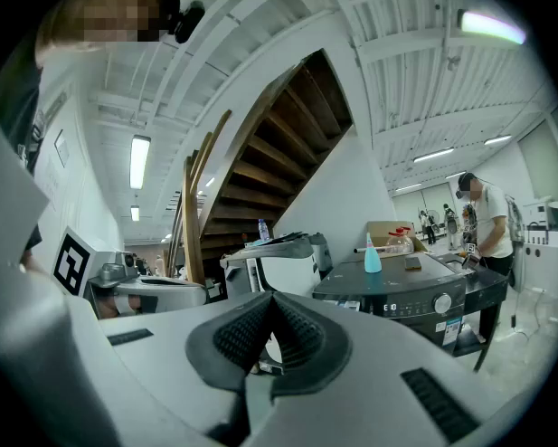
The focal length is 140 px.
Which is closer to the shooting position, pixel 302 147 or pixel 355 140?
pixel 302 147

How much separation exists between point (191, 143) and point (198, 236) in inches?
45.21

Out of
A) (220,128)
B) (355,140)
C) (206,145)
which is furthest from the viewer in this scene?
(355,140)

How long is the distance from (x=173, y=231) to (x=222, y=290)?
134.0 centimetres

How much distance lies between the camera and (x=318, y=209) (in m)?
1.97

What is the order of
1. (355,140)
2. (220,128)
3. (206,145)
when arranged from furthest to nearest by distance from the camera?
(355,140)
(206,145)
(220,128)

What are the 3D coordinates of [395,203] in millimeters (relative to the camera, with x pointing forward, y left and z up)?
(4853, -5074, 882)

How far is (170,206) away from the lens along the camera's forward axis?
123.25 inches

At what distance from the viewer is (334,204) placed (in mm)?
1859

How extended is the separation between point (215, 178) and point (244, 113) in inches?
28.91

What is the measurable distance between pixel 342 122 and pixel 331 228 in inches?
62.33

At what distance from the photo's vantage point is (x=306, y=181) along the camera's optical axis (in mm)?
2025

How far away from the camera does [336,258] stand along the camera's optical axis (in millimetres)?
1807

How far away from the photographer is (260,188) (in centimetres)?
169.8

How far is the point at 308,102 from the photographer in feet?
3.73

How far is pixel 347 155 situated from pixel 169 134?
8.101ft

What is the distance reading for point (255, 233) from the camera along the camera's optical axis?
2205 millimetres

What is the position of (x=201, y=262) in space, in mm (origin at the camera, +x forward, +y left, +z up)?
(1415, 900, -457)

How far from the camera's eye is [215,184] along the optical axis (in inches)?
48.80

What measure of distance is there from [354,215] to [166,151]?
2.87 metres

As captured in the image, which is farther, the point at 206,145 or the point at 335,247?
the point at 335,247

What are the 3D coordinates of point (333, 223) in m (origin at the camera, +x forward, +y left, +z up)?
(1.861, -0.771, 0.006)
